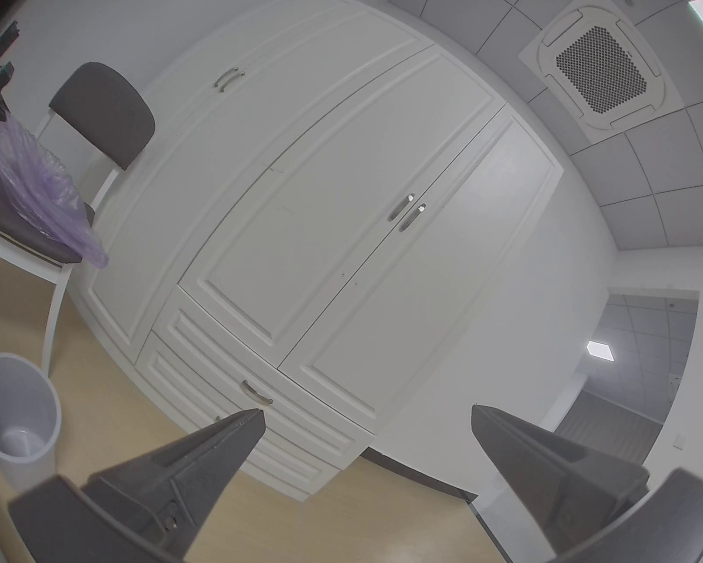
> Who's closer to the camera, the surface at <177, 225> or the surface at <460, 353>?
The surface at <177, 225>.
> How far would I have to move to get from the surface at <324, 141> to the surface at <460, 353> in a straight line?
52.3 inches.
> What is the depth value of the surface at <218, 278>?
23.6 inches.
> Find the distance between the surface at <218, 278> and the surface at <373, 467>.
55.6 inches.
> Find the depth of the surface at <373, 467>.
45.6 inches.
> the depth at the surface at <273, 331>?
24.3 inches.
